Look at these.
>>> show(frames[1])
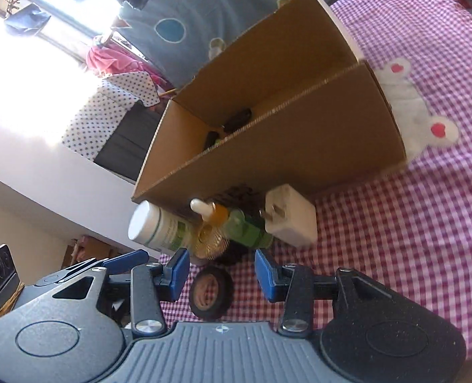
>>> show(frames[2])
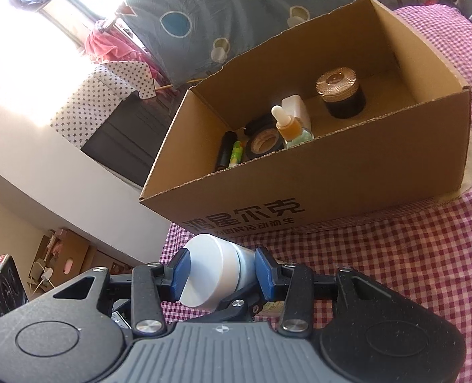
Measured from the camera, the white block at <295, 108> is 28 centimetres away.
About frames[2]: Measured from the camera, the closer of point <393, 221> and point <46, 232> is point <393, 221>.
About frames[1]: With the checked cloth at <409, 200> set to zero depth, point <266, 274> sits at -6 centimetres.
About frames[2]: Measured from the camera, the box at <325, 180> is 17 centimetres away.
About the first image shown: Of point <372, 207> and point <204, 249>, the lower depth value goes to point <372, 207>.
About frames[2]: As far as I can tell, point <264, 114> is 37 centimetres from the camera.
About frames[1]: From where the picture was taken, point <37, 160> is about 75 centimetres away.
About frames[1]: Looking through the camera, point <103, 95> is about 107 centimetres away.
